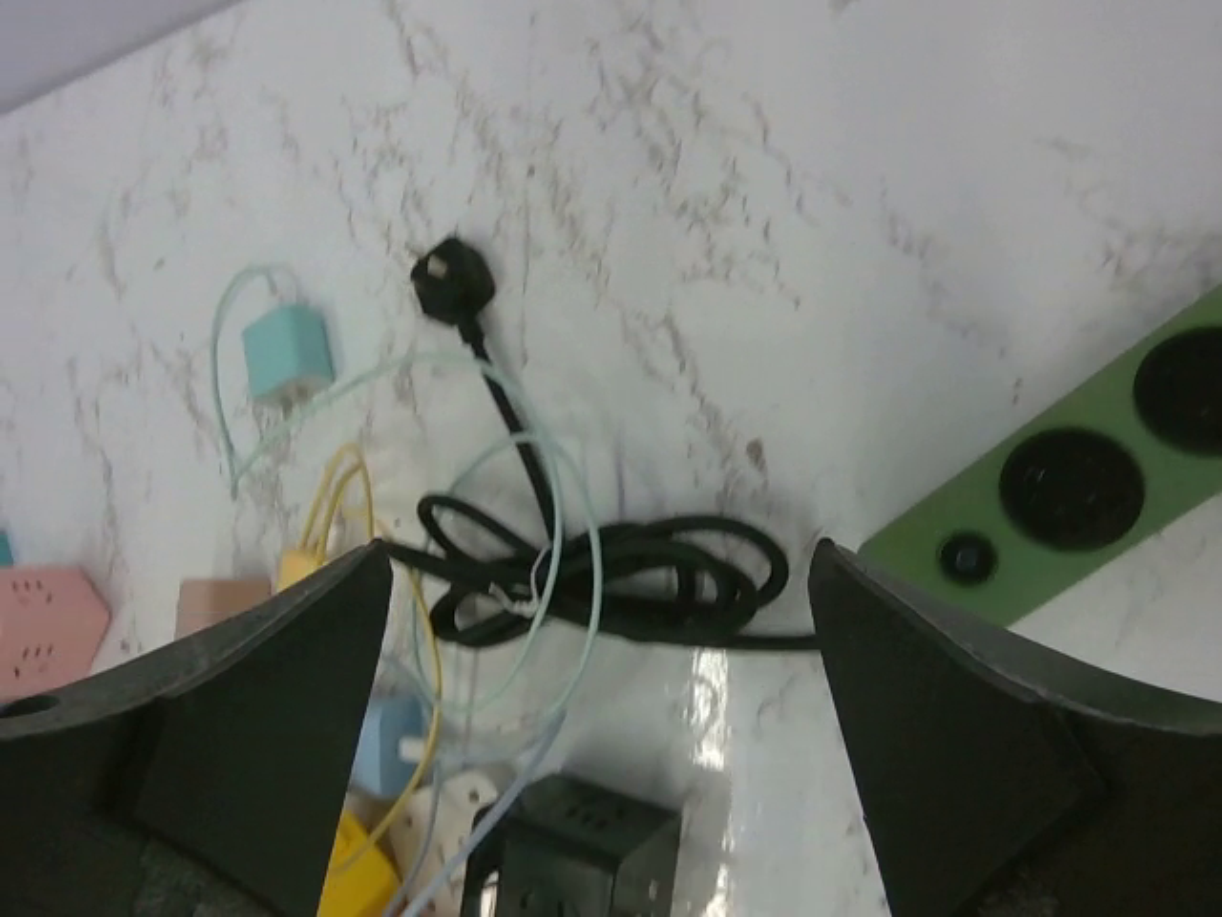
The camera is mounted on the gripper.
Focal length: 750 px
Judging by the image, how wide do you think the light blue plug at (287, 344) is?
I'd put it at 44 millimeters.

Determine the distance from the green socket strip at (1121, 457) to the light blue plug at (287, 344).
Around 369 millimeters, point to point.

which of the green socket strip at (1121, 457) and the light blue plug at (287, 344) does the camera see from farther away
The farther one is the light blue plug.

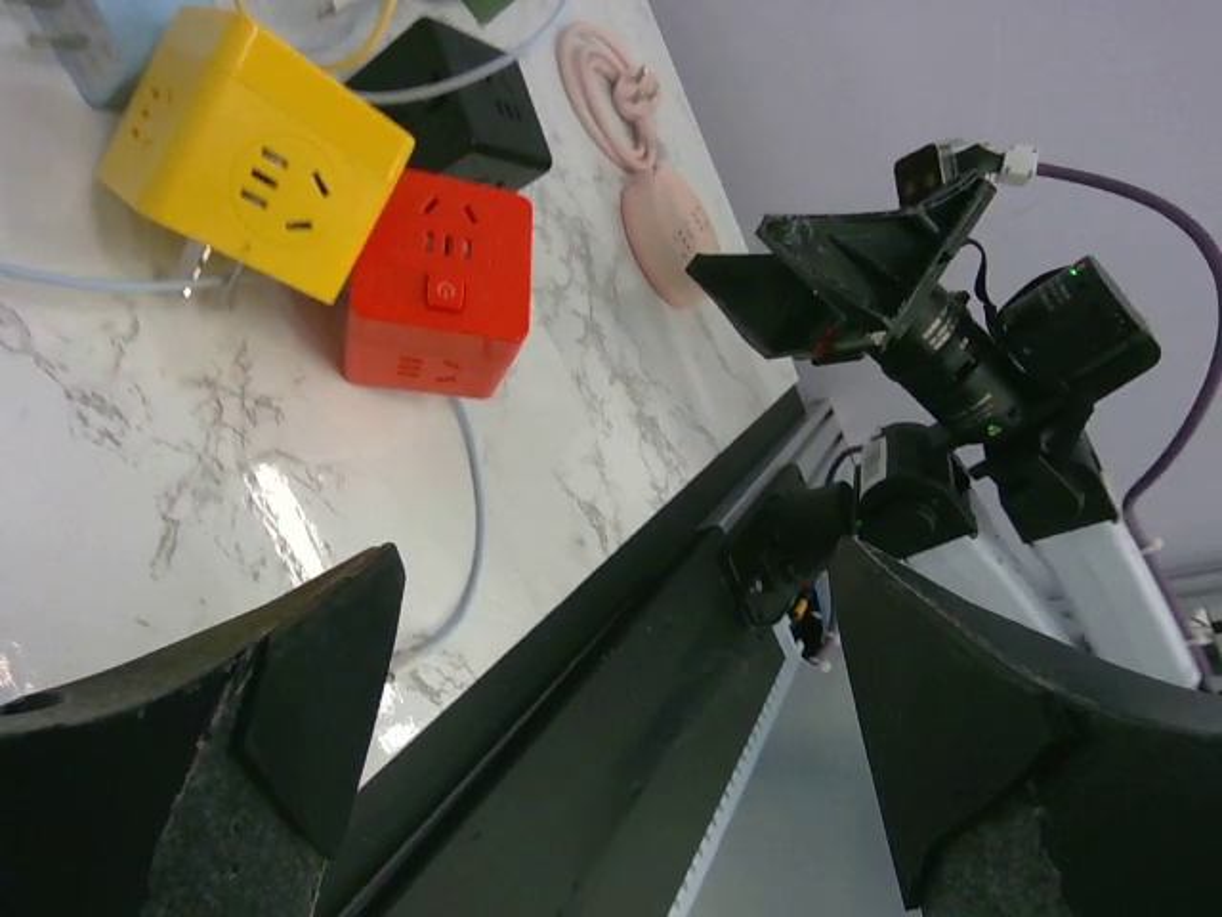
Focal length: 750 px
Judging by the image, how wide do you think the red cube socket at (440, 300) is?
I'd put it at 59 millimeters.

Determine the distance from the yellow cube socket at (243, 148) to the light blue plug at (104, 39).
Around 65 millimeters, point to point.

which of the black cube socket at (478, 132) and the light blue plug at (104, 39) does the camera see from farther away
The farther one is the black cube socket.

